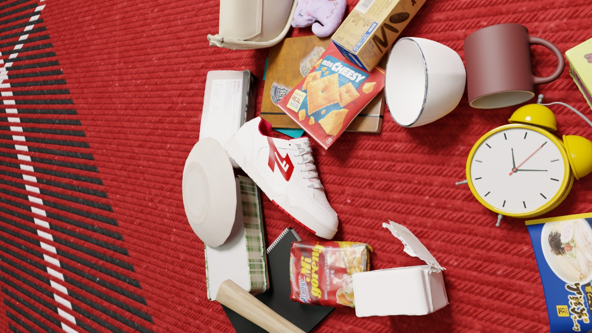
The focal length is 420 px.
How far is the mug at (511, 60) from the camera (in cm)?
51.3
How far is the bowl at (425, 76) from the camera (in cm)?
55.9
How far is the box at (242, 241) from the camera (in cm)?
74.6
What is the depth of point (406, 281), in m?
0.50
